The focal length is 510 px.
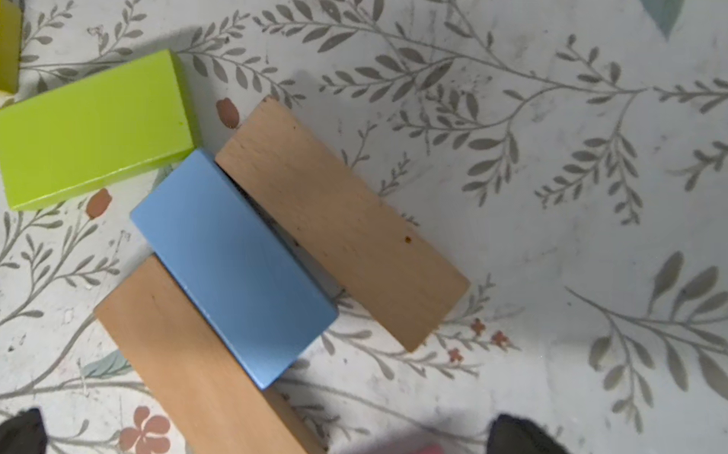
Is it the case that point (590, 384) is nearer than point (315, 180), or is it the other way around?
point (315, 180)

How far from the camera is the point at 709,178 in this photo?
6.58 inches

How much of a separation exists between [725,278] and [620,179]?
0.121ft

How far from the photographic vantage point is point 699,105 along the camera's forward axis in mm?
166

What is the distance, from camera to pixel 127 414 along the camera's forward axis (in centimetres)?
15.8

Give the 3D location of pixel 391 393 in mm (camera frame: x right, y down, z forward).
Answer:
(6, 45, 164)

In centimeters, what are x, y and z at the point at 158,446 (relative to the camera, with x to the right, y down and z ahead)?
(-6.5, 6.3, 15.9)

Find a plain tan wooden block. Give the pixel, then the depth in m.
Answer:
[209,395], 0.146 m

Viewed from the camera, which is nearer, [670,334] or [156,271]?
[156,271]

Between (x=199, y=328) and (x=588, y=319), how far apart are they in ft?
0.368

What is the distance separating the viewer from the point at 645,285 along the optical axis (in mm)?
167

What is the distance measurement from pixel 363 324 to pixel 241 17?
0.099 metres

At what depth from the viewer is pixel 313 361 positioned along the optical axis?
0.533 ft

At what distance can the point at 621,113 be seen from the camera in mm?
165

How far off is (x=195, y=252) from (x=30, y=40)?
0.092 meters

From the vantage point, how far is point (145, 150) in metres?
0.142

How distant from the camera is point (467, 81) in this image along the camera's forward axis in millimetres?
162
